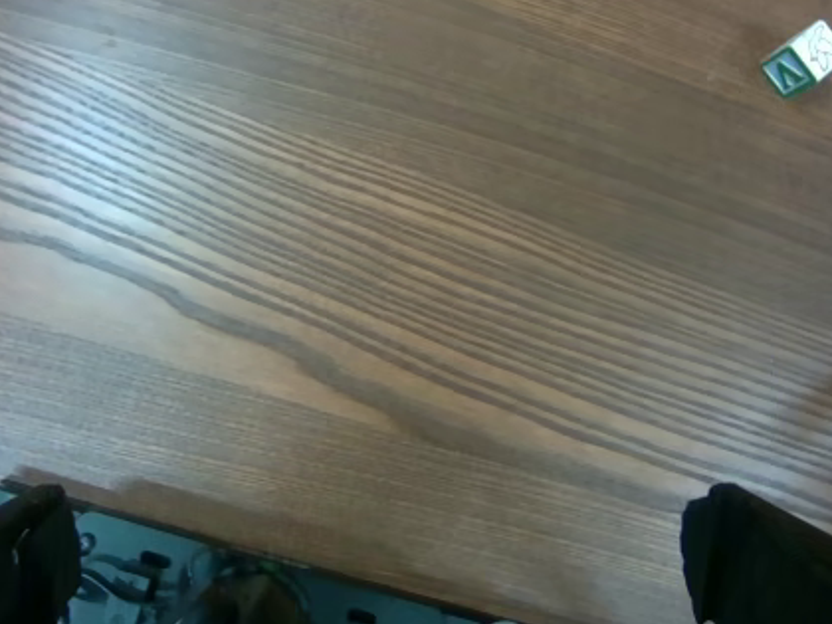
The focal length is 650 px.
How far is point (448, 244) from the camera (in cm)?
38.5
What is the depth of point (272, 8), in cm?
38.9
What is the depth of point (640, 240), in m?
0.399
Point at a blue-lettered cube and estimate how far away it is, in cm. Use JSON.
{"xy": [811, 54], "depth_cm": 39.4}
